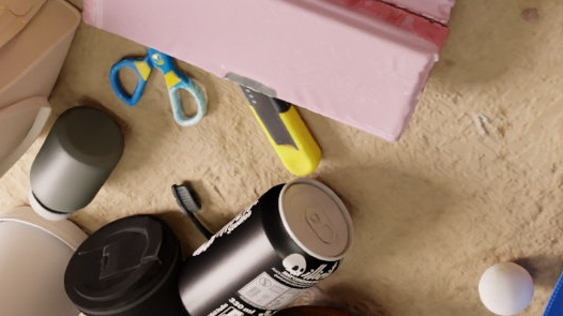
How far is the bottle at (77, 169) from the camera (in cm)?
81.3
